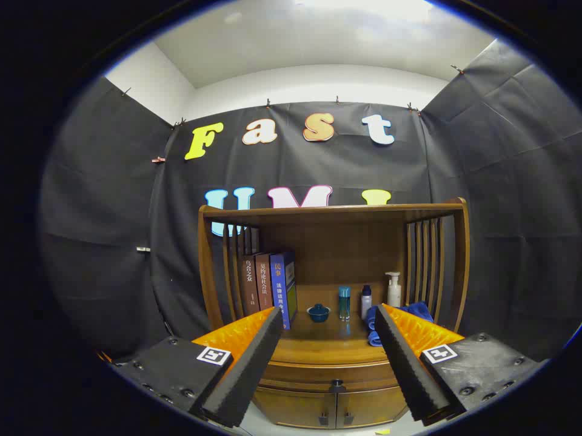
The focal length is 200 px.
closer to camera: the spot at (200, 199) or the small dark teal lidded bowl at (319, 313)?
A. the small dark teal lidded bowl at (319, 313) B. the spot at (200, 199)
A.
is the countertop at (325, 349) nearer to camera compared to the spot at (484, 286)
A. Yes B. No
A.
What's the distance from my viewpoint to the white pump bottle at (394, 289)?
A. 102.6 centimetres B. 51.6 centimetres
B.
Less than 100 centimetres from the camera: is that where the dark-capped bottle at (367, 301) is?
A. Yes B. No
A.
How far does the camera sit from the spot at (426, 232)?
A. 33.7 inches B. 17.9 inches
B.
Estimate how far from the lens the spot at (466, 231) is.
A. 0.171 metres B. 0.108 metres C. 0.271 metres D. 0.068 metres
C.
